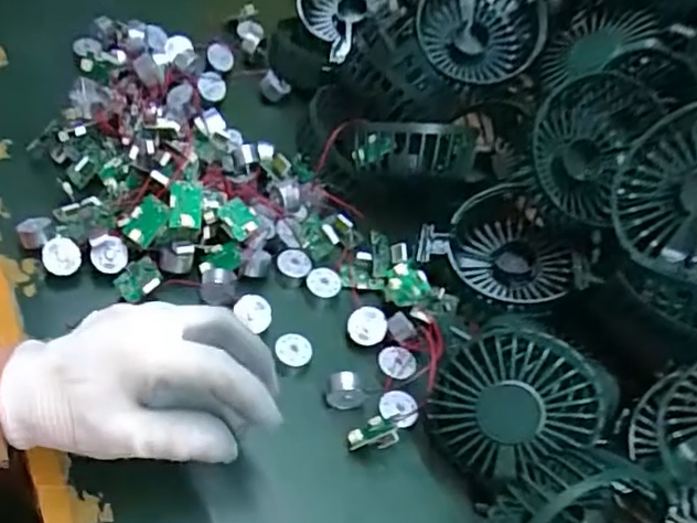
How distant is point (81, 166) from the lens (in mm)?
453

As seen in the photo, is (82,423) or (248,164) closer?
(82,423)

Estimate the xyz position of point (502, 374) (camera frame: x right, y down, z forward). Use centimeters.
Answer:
(7.9, 6.2, 36.3)

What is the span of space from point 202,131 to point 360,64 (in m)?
0.125

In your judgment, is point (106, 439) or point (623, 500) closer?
point (106, 439)

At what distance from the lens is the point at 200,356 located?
28.2 cm

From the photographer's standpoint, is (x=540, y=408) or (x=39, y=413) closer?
(x=39, y=413)

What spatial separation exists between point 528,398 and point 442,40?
0.304m

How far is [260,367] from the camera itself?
1.018 ft

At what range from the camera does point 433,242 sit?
473 mm

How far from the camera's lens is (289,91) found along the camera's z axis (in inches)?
22.79

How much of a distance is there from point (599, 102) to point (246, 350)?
301 mm

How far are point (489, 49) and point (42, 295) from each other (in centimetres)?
38.1

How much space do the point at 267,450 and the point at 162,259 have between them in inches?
5.60

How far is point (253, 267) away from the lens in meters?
0.437

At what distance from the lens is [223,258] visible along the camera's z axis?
0.430m

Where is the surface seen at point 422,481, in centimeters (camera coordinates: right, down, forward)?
(4.2, 12.9, 37.9)

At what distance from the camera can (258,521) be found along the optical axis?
352 mm

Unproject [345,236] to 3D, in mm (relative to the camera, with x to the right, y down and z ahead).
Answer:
(-5, -15, 485)

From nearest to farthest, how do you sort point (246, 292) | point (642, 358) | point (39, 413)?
point (39, 413)
point (246, 292)
point (642, 358)

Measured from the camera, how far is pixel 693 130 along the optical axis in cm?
41.0

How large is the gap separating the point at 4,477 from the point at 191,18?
0.533 m

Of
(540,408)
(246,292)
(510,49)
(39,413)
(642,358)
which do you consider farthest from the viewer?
(510,49)
